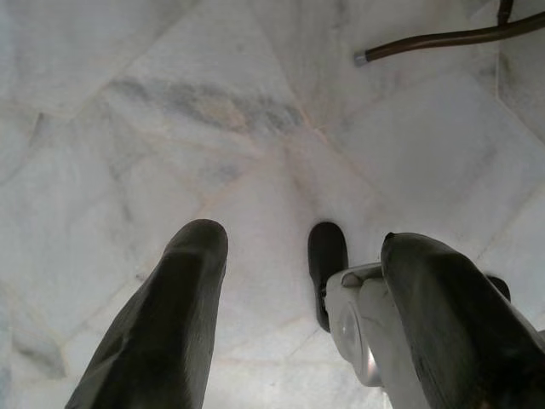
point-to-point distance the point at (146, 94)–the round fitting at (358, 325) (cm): 59.9
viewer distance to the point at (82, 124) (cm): 69.0
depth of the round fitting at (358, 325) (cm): 30.6
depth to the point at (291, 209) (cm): 65.7
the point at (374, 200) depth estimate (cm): 65.2
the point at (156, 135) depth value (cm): 67.9
